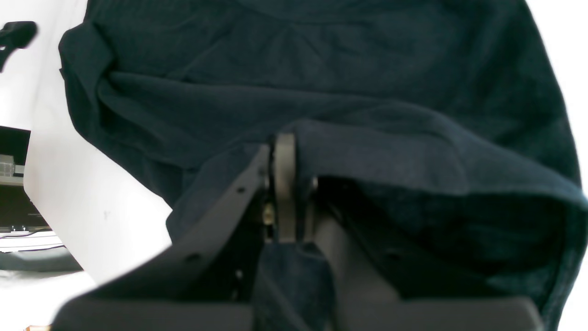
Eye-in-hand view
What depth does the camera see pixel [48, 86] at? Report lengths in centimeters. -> 58.2 centimeters
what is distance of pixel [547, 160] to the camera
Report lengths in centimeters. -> 12.3 centimeters
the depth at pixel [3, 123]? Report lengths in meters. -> 0.697 meters
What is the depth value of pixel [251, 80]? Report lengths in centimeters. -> 21.7 centimeters
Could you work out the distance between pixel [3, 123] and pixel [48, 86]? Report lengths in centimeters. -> 28.2 centimeters
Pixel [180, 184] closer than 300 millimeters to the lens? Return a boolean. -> true
